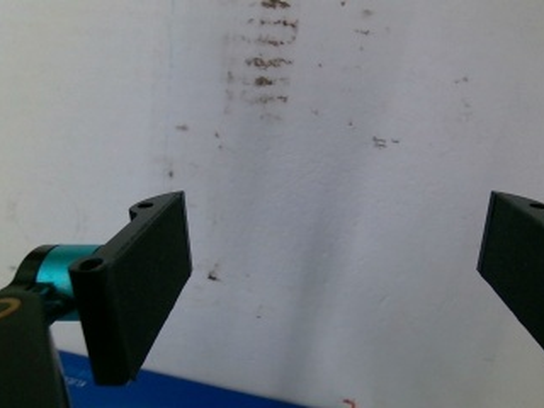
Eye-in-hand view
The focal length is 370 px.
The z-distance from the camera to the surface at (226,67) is 23.1 cm.
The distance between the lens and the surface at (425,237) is 23.0 cm.
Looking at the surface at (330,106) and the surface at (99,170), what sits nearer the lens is the surface at (330,106).
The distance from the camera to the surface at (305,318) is 25.6 cm.
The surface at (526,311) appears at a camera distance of 8.3 cm.
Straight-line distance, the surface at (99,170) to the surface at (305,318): 17.4 cm.
